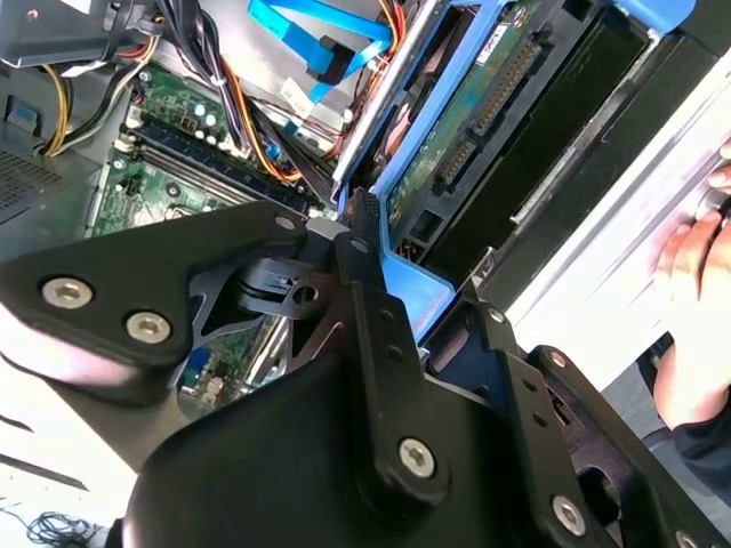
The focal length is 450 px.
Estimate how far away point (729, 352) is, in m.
0.386
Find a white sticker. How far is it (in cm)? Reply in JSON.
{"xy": [298, 99], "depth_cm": 28.5}
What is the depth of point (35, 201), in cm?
28.9
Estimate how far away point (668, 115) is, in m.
0.176
